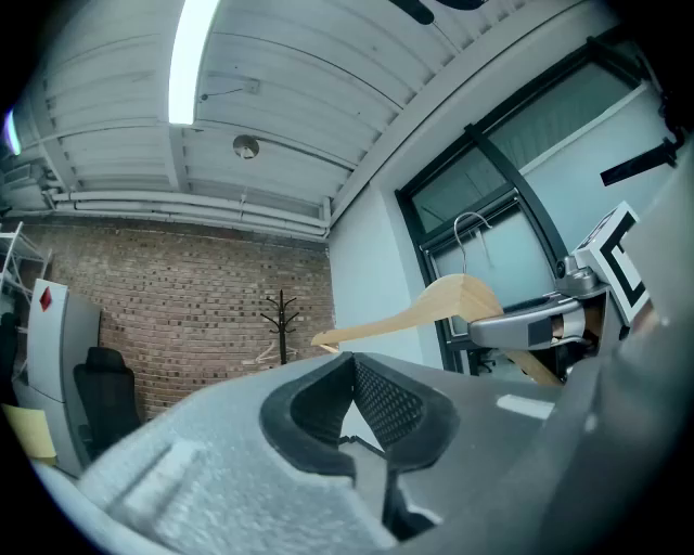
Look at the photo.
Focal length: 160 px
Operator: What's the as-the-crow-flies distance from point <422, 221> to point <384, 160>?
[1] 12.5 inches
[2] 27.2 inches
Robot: 2
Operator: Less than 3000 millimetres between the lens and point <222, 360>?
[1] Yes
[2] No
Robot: 1
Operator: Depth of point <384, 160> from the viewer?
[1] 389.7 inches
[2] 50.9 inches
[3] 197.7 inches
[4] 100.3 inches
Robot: 2
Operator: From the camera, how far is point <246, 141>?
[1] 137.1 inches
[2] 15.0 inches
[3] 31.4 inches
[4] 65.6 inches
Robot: 3
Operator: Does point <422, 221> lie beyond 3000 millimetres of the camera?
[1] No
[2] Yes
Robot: 1
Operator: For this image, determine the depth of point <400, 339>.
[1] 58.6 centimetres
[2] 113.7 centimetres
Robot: 2
